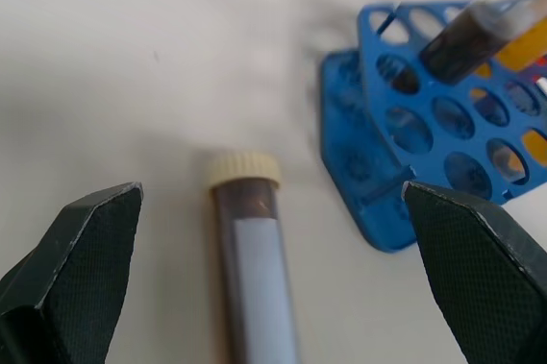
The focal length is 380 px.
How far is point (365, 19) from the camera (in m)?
0.226
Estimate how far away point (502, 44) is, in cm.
19.6
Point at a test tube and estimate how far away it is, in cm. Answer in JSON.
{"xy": [244, 178], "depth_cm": 16.4}
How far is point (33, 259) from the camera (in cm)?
6.3
